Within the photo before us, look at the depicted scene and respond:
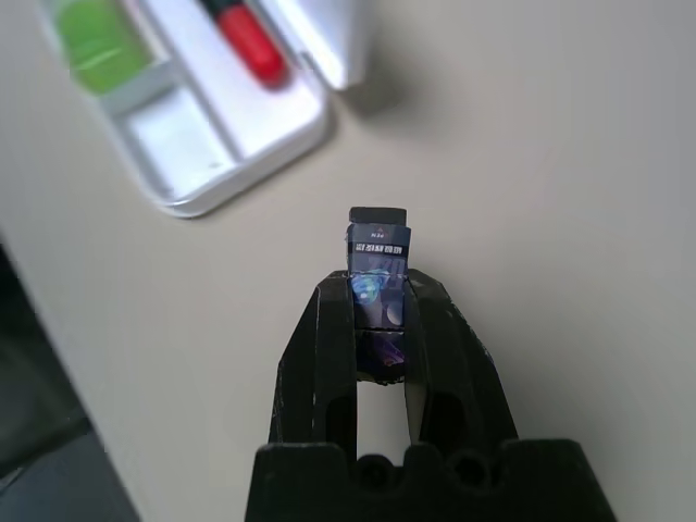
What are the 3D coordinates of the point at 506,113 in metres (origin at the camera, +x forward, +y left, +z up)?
(0.190, -0.073, 0.065)

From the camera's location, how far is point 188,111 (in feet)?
0.631

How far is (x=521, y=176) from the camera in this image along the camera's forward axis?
18.5 centimetres

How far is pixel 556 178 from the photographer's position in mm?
184

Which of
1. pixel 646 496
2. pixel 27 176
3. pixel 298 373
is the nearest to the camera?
pixel 298 373

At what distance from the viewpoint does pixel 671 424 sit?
16.7cm

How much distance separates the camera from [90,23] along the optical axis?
0.573 feet

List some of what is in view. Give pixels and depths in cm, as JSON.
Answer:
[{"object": "small dark block", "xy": [378, 278], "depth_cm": 11.3}]

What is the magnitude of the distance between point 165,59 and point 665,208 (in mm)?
225

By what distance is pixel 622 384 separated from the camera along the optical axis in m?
0.170

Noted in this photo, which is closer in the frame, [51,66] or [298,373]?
[298,373]

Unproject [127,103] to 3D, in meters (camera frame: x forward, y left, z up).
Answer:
(0.193, 0.097, 0.071)

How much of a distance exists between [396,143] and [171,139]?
0.100 metres

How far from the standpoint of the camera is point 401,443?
0.169 meters

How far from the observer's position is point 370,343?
111mm

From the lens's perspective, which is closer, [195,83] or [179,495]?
[179,495]

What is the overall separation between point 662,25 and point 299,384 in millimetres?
230

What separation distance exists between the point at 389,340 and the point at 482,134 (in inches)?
4.71
